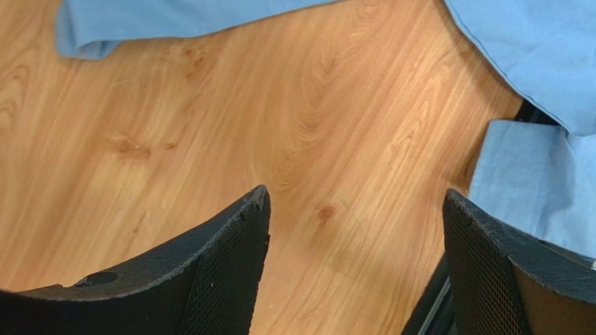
> Give me the range from the camera to the point at 204,53.
374 mm
> Give me the range from the camera to the point at 399,63.
379 mm
> Give me the range from the camera to the point at 496,292.
87 mm
> Give me the range from the camera to the point at 567,305.
57 mm
> Give me the range from the camera to the point at 183,172.
386 mm
> Give me the range from the camera to the point at 595,100.
374 mm
> Work out how far the point at 187,39 is from the camera's viewpoint.
374 mm
> Measure the point at 567,305 to the point at 187,39, straight line.
363 mm
